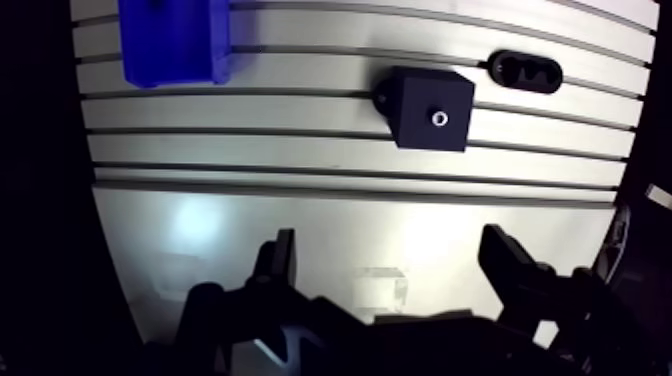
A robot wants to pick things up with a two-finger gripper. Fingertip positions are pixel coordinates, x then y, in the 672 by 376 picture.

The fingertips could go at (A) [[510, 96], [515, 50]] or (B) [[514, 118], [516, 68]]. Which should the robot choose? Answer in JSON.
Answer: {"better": "A", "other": "finger_hits_object"}

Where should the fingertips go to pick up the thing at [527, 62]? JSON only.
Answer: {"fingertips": [[524, 101], [531, 46]]}

